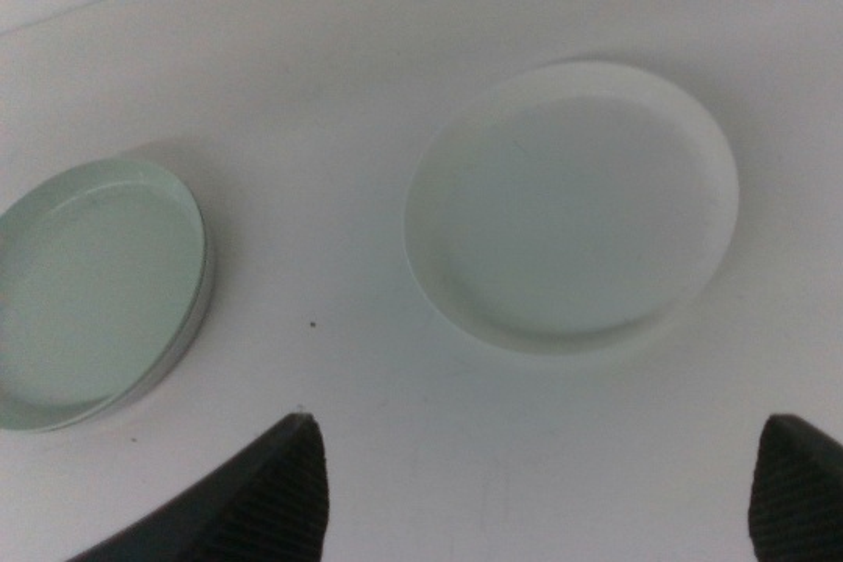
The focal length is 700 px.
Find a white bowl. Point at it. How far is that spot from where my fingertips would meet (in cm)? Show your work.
Where the fingertips would meet: pixel (539, 467), depth ≈ 11.9 cm
White bowl: pixel (570, 203), depth ≈ 40.5 cm
Forward = object depth - fingertip depth = 40.5 - 11.9 = 28.6 cm
Right of the fingertips ≈ 3.4 cm
Down from the fingertips ≈ -7.5 cm
Total distance = √(forward² + right² + down²) = √(28.6² + 3.4² + (-7.5)²) = 29.8 cm
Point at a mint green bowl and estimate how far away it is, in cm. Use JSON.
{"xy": [94, 297], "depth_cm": 45.9}
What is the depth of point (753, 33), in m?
0.42
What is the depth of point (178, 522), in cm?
8.2
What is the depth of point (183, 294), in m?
0.45
